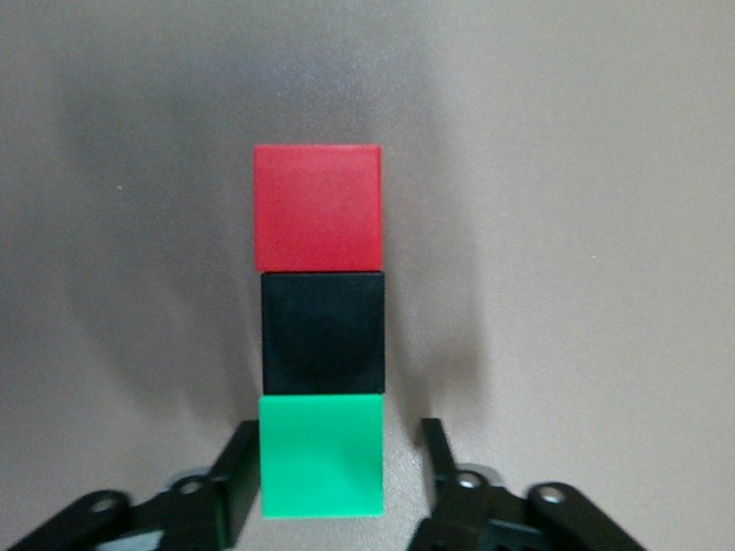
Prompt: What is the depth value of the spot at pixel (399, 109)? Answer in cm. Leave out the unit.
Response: 16.1

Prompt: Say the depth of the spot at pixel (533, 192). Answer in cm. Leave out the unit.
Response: 16.4

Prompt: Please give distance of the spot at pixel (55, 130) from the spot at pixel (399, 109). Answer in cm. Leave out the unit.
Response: 12.3

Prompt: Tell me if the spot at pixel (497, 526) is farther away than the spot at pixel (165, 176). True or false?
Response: False

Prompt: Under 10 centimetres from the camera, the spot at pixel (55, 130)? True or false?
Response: False

